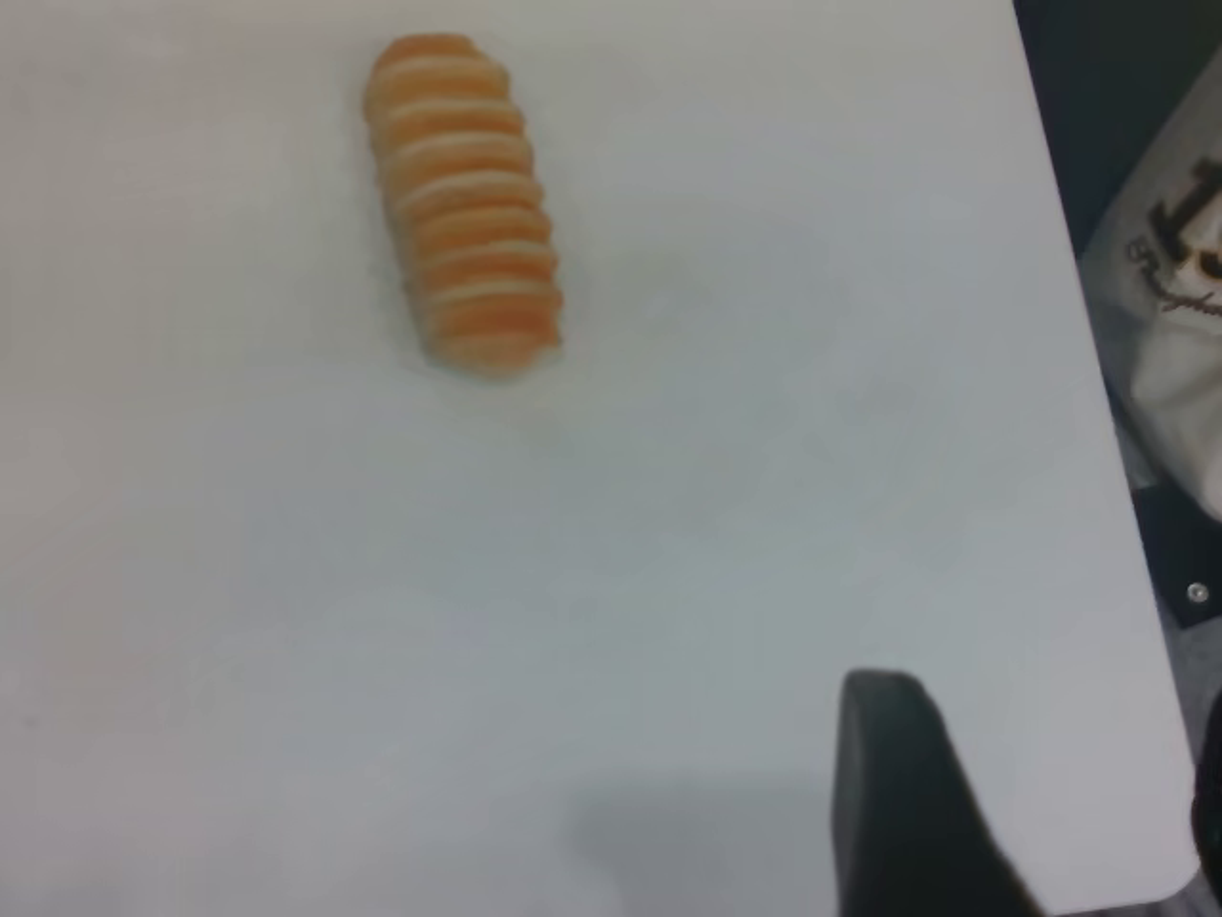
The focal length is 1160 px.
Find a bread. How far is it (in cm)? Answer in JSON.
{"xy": [470, 199], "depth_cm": 45.5}
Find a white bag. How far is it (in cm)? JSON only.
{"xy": [1177, 308], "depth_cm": 61.5}
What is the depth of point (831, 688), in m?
0.458
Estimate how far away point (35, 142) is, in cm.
48.3
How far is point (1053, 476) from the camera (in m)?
0.495
